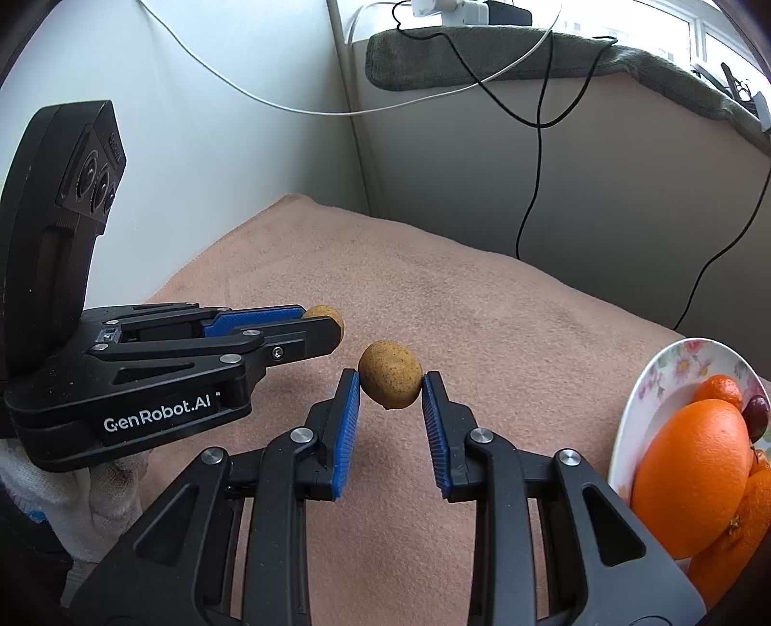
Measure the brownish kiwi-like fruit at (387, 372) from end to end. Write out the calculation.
Actual size ≈ 2.8 cm
Endpoints: (362, 355), (418, 393)
Size in pixels = √((418 - 362)² + (393 - 355)²) = 68 px
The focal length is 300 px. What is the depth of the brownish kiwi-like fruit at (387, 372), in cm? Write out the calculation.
Depth = focal length × actual size / size in pixels = 300 × 2.8 / 68 = 12.4 cm
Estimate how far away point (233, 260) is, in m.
0.268
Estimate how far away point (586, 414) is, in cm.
12.8
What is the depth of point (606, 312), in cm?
17.1
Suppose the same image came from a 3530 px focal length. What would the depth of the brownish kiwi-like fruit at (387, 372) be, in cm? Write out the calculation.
Depth = focal length × actual size / size in pixels = 3530 × 2.8 / 68 = 145.4 cm
